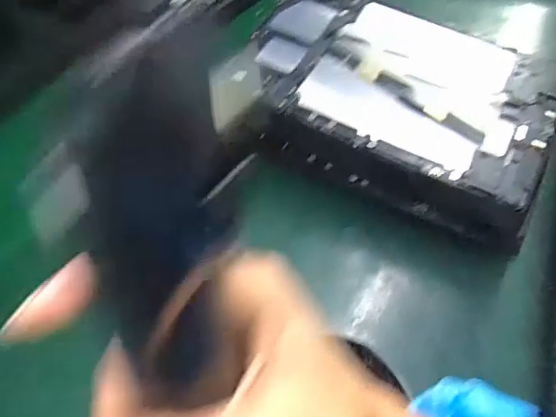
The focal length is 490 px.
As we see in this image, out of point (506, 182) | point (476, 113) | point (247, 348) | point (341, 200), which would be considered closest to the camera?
point (247, 348)

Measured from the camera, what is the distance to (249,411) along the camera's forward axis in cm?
14.8

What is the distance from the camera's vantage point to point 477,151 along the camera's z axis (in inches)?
13.28

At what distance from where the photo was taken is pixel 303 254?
0.391 metres

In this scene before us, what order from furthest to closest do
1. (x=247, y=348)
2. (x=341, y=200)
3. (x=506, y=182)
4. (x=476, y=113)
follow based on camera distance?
(x=341, y=200) > (x=476, y=113) > (x=506, y=182) > (x=247, y=348)

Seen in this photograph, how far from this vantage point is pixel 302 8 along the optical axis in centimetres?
41.2

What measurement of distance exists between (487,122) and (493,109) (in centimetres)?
1.4

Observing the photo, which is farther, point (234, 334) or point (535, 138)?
point (535, 138)

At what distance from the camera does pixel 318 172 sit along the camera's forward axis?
0.396 meters

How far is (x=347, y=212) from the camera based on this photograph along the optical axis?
1.277 ft

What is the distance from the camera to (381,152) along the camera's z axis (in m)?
0.342

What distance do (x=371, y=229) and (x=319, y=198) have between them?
0.159 feet

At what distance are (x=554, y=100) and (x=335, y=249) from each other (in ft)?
0.652

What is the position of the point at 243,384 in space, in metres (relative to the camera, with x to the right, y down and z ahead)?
(-0.010, 0.053, 0.151)

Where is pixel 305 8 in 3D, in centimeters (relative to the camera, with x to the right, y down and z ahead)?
(2.4, -16.6, 41.2)

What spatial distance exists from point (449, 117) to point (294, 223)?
145mm

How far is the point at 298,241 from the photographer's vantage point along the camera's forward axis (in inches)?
15.53

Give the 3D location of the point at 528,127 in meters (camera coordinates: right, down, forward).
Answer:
(0.181, -0.059, 0.336)

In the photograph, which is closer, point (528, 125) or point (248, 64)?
point (528, 125)

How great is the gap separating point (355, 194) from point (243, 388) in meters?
0.257

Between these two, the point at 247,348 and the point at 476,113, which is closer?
the point at 247,348

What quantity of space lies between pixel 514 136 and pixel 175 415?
0.977 ft

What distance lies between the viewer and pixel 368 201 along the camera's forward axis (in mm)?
386
